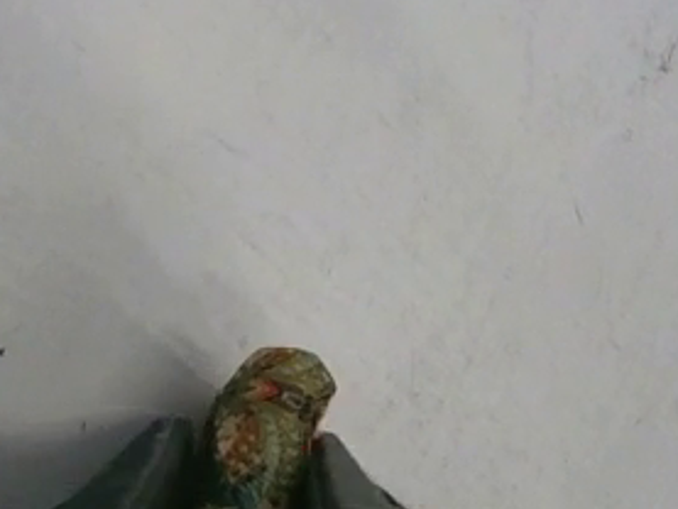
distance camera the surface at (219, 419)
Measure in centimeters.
~13.8 centimeters

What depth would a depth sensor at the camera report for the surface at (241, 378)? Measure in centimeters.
~14.2 centimeters

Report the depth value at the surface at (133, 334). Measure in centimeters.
~14.5 centimeters

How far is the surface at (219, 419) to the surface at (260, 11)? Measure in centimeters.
~6.6 centimeters

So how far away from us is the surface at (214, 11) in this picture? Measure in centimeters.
~15.1 centimeters

